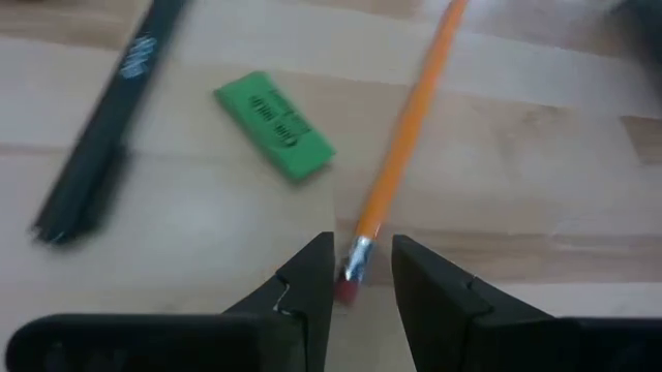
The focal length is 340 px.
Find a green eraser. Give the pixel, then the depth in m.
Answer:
(275, 123), 0.112 m

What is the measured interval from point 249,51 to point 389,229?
8.5 centimetres

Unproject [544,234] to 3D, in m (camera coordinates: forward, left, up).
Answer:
(0.127, -0.081, -0.018)

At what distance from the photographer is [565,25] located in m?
0.189

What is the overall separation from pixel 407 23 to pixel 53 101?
0.467ft

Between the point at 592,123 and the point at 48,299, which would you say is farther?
the point at 592,123

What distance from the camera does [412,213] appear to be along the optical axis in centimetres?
11.7

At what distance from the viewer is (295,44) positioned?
5.32 inches

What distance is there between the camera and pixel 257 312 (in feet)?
0.189

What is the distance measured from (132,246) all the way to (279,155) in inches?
1.96

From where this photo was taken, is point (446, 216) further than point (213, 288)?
Yes

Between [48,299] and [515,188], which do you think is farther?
[515,188]

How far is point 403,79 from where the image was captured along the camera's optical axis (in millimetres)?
142

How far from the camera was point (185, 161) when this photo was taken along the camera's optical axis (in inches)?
4.14

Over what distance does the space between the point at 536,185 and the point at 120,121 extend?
153mm

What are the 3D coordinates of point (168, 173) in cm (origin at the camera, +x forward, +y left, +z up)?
(10.2, 5.0, 0.5)

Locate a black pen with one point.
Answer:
(109, 114)

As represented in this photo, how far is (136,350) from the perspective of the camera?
35 mm

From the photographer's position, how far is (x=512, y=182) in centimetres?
13.3
